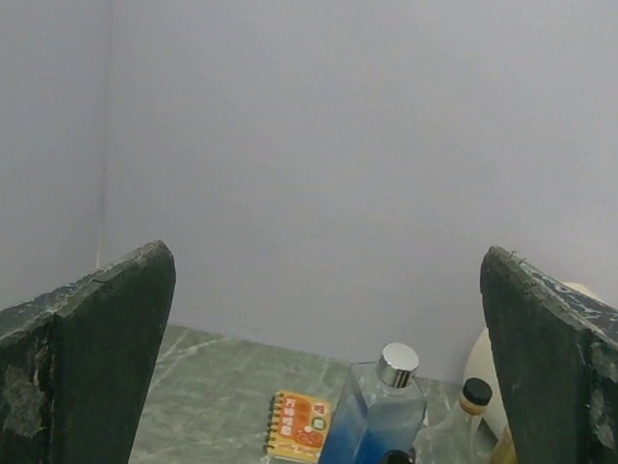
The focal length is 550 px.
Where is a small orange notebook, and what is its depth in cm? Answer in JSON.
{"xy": [299, 429], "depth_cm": 74.0}
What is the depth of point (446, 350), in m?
0.880
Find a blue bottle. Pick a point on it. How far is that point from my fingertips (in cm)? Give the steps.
Where the fingertips would meet: pixel (325, 250), depth ≈ 14.9 cm
Blue bottle: pixel (378, 420), depth ≈ 47.3 cm
Forward = object depth − fingertip depth = 47.3 − 14.9 = 32.4 cm
Right of the fingertips ≈ 3.2 cm
Down from the fingertips ≈ 18.6 cm
Distance = √(forward² + right² + down²) = √(32.4² + 3.2² + 18.6²) = 37.5 cm
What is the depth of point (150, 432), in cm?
69.4
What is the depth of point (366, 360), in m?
0.894
